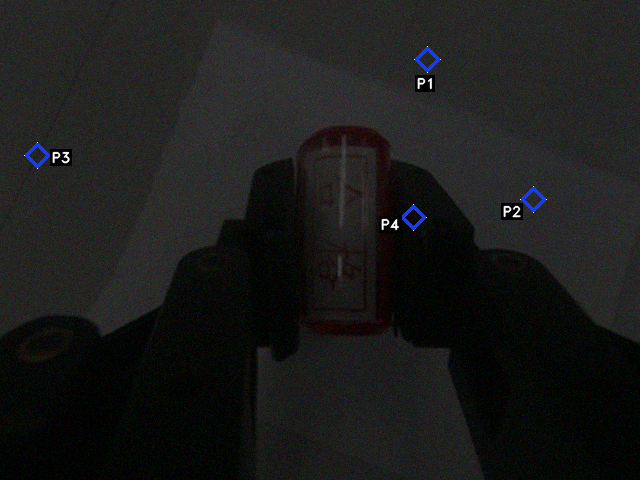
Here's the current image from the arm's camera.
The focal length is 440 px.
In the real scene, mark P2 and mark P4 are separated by 6.7 centimeters, point to point.
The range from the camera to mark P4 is 9.0 centimeters.
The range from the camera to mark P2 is 13.7 centimeters.
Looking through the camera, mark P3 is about 12.9 centimeters away.
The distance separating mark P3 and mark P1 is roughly 12.6 centimeters.
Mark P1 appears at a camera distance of 14.1 centimeters.
